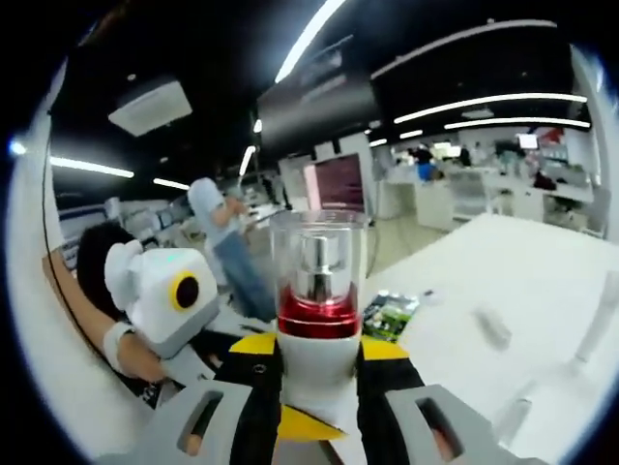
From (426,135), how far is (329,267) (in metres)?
5.155

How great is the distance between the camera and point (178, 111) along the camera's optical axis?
5.454 ft

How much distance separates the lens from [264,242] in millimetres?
1710

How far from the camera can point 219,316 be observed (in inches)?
5.94

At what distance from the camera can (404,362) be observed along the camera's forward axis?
0.072 m

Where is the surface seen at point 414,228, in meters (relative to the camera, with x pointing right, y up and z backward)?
(1.438, 0.222, -2.952)

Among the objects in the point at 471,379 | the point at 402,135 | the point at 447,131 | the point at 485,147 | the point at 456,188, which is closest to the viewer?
the point at 471,379

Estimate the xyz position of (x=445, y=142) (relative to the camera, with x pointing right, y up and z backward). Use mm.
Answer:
(2795, 2248, -3627)

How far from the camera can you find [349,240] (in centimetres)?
7.9

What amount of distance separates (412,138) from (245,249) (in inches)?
181.13

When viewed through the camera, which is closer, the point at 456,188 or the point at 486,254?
the point at 486,254

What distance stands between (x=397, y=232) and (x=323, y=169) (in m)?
2.492

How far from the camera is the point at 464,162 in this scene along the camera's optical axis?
11.197ft

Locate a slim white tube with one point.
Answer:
(602, 316)

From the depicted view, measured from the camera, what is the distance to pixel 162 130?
7.111ft

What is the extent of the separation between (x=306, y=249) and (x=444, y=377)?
0.328m

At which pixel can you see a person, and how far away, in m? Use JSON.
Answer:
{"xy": [221, 242], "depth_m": 1.178}

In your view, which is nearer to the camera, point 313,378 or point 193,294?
point 313,378

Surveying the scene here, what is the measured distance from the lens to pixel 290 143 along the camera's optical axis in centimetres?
73.3
